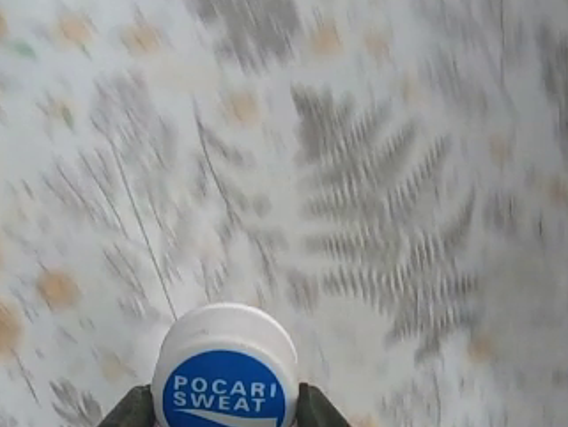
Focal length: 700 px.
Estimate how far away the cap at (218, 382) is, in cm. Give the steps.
Real size: about 2.8 cm
Opposite edges: (153, 382), (298, 382)
Size in the image = 298 - 153 = 145 px
Depth = focal length * real size / size in the image = 700 * 2.8 / 145 = 13.5 cm
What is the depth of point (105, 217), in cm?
35.1
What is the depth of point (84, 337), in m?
0.349
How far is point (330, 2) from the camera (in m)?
0.367
